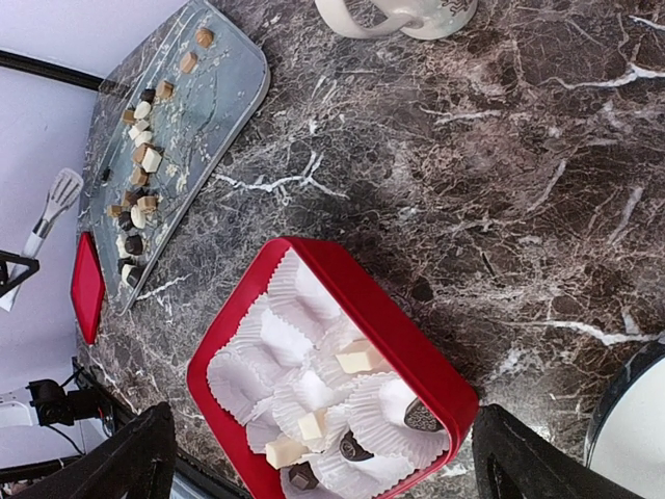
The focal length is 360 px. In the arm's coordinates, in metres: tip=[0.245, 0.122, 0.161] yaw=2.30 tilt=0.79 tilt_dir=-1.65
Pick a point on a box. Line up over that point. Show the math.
Box: pixel (395, 333)
Going straight down, the gripper lands at: (457, 344)
Error right in the picture ≈ -0.031 m
Error up in the picture ≈ 0.012 m
Picture right, in the arm's axes = (cos(yaw), sin(yaw)) = (cos(2.30), sin(2.30)) = (-0.666, 0.746)
Picture up, in the arm's axes = (-sin(yaw), cos(yaw)) = (-0.746, -0.666)
Move = error right × picture right + error up × picture up = -0.031 × (-0.666, 0.746) + 0.012 × (-0.746, -0.666) = (0.012, -0.031) m
Goal = tip + move = (0.245, 0.122) + (0.012, -0.031) = (0.257, 0.091) m
Length of the move = √(0.012² + (-0.031)²) = 0.033 m
Already lined up (within 0.02 m)? 0.033 ≥ 0.02, so no
